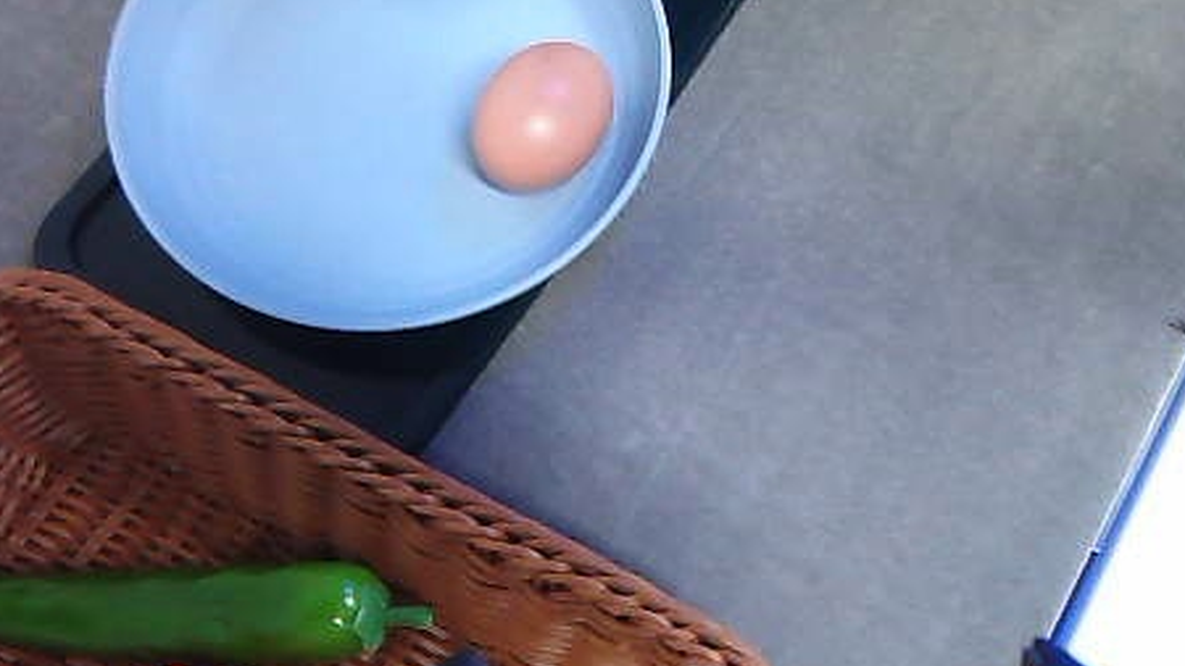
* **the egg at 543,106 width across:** 49 millimeters
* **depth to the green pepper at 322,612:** 356 millimeters
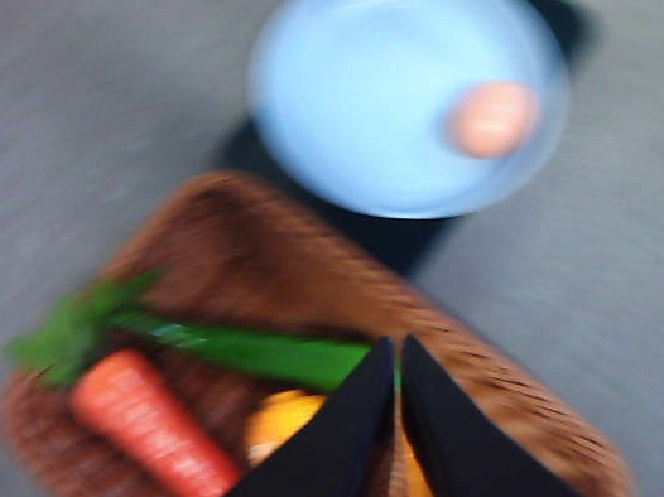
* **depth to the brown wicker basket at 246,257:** 390 millimeters
